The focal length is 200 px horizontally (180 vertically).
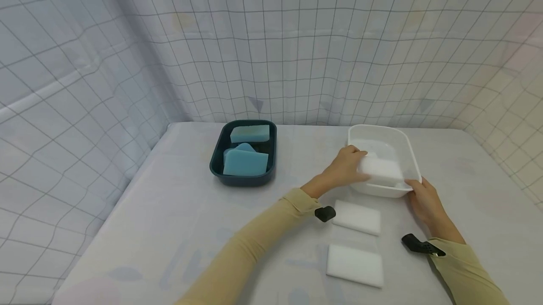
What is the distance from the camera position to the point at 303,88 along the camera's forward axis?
65.8cm

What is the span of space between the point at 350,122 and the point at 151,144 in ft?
2.196

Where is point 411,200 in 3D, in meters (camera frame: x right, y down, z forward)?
(0.316, 0.127, 0.490)

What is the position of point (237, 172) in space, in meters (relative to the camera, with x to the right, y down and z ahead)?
(-0.101, 0.051, 0.484)

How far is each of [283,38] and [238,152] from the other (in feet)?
1.157

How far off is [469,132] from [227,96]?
2.685 feet

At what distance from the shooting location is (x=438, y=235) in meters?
0.399

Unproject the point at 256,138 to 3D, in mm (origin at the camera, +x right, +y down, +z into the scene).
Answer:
(-64, -44, 545)

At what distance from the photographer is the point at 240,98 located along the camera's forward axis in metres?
0.682

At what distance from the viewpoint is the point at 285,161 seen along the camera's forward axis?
59.8 cm

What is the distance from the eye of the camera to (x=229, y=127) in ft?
1.953

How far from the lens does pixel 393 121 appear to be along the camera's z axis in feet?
2.346

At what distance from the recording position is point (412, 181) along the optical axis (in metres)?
0.458

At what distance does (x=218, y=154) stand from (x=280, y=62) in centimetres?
33.9

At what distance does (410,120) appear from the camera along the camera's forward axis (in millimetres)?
718

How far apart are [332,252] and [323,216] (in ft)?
0.292

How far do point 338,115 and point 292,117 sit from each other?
0.166 meters

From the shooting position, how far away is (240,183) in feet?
1.717
